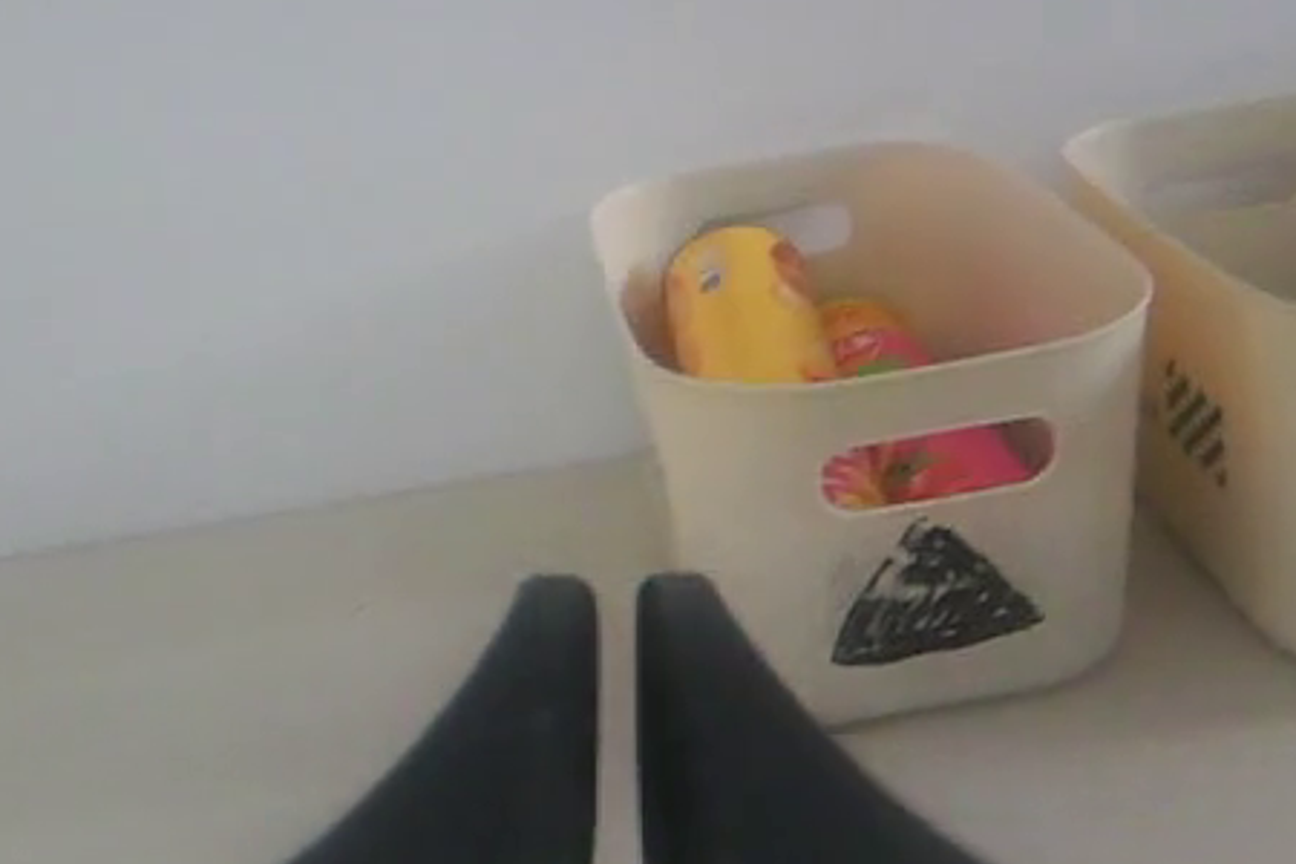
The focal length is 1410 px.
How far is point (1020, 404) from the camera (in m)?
0.443
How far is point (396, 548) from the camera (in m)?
0.662
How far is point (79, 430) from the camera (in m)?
0.683
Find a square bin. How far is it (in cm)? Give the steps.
Pixel: (937, 600)
Opposite edges: (660, 468), (1136, 378)
Size in the image = √((1136 − 660)² + (468 − 378)²) = 484 px
Real size ≈ 15.8 cm
Depth = focal length × real size / size in the image = 1410 × 15.8 / 484 = 46.0 cm
